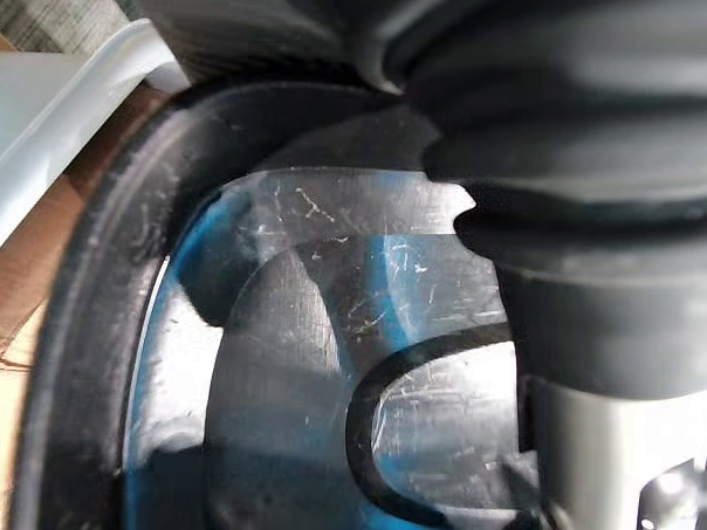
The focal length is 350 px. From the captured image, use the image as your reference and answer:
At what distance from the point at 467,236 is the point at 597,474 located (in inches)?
1.60

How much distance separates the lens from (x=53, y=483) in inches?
2.75

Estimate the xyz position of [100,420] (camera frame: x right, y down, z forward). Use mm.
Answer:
(-59, 36, 83)

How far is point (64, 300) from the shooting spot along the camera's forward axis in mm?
72

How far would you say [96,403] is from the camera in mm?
82

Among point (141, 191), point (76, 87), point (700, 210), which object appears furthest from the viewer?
point (76, 87)

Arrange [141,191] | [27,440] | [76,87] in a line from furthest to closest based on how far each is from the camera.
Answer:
[76,87] > [141,191] > [27,440]

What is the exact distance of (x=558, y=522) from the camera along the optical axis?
56 mm

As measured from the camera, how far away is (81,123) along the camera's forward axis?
261mm

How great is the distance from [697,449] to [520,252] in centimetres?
3.5

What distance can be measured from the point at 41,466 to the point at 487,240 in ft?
0.291

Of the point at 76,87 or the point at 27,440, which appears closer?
the point at 27,440

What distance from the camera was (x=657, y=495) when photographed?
1.82 inches

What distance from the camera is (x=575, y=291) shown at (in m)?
0.045

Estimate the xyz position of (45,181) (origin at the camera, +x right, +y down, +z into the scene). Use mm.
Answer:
(-211, -56, 253)

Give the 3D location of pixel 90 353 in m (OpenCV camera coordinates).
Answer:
(-0.057, 0.019, 0.078)

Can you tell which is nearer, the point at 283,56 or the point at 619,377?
the point at 619,377

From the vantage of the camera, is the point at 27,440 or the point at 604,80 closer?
the point at 604,80

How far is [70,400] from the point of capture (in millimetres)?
72

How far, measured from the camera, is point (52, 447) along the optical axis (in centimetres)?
6.7

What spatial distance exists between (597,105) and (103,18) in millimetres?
913

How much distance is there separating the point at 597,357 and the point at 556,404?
0.011 meters
